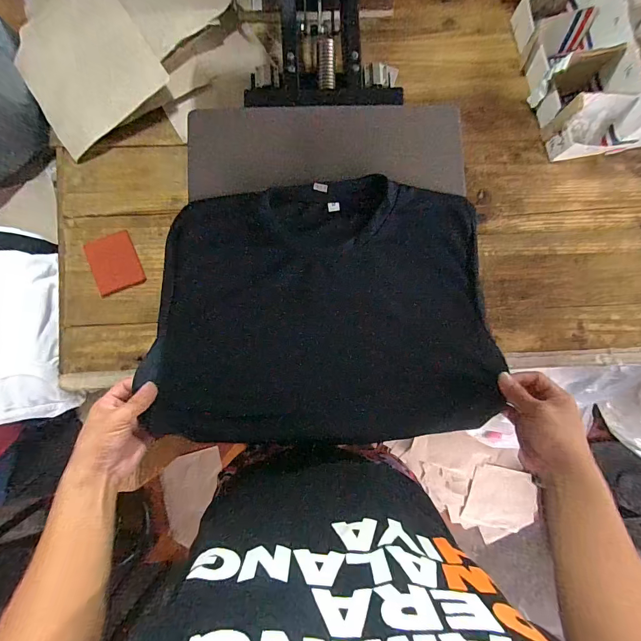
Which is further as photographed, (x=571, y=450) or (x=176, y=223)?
(x=176, y=223)

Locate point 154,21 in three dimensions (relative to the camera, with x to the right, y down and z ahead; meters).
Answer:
(-0.275, -0.496, 0.595)

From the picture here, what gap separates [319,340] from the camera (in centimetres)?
53.3

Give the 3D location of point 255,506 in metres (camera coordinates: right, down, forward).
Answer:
(-0.093, 0.264, 0.511)

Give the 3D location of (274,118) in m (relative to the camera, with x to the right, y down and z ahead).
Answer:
(-0.069, -0.299, 0.531)

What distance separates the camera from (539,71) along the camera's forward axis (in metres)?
0.640

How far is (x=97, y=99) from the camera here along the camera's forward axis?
1.985ft

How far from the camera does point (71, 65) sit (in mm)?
596

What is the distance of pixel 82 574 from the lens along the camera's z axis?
0.355 meters

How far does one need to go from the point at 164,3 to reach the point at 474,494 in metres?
1.608

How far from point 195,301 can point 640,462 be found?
1.806 meters

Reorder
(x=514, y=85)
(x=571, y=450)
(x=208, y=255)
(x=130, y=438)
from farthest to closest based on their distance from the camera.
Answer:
(x=514, y=85)
(x=208, y=255)
(x=130, y=438)
(x=571, y=450)

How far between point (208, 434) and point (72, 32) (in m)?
0.688

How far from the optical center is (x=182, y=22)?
0.611 m

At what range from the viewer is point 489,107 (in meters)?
0.661

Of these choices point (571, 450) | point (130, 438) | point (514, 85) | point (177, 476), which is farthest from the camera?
point (177, 476)

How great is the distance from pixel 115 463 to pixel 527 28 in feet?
3.151

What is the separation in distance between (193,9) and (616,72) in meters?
0.723

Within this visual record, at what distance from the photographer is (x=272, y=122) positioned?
0.526m

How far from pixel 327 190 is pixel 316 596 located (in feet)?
1.439

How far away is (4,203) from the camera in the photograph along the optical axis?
0.697 meters

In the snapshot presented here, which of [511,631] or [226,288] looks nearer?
[511,631]
